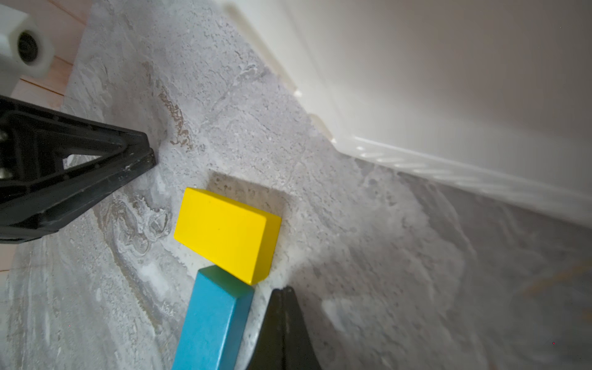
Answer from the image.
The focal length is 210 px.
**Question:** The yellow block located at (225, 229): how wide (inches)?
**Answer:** ~1.2 in

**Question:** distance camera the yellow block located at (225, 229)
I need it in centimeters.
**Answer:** ~10.3 cm

